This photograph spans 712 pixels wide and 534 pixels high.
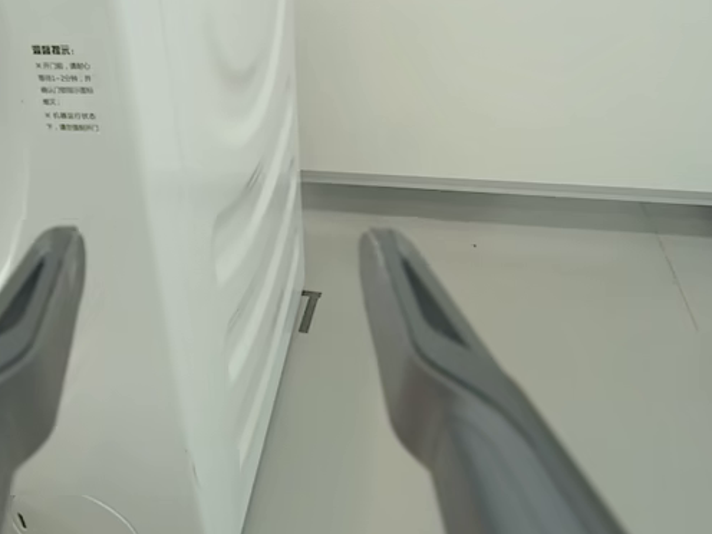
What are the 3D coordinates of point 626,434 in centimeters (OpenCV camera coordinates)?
(25.4, 15.9, 76.9)

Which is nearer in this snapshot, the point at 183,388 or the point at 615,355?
the point at 183,388

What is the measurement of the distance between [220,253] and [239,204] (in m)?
0.063

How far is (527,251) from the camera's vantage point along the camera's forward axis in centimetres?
103.6

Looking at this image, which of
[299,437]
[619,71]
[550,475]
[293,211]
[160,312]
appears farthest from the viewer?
[619,71]

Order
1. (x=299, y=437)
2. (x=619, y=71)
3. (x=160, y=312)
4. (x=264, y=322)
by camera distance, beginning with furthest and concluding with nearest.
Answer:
(x=619, y=71)
(x=299, y=437)
(x=264, y=322)
(x=160, y=312)

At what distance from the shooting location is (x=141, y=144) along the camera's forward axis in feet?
1.108

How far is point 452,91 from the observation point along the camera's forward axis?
3.077ft

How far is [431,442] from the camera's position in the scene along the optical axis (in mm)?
93

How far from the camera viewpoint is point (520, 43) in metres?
0.900

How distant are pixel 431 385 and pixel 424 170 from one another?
36.66 inches

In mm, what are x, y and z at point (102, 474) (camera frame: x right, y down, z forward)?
(-177, 145, 478)

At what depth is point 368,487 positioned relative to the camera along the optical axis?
690 mm

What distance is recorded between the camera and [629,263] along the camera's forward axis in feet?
3.341

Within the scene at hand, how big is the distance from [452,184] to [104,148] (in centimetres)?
73.1

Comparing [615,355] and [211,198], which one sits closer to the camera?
[211,198]

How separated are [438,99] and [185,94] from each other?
1.947 feet

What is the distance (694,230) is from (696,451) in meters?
0.427

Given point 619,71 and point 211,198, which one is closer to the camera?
point 211,198

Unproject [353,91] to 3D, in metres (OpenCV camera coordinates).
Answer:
(-0.007, -0.238, 0.948)

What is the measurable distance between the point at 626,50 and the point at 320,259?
445 mm

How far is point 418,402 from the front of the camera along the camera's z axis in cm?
9.6

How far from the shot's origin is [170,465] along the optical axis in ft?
1.528
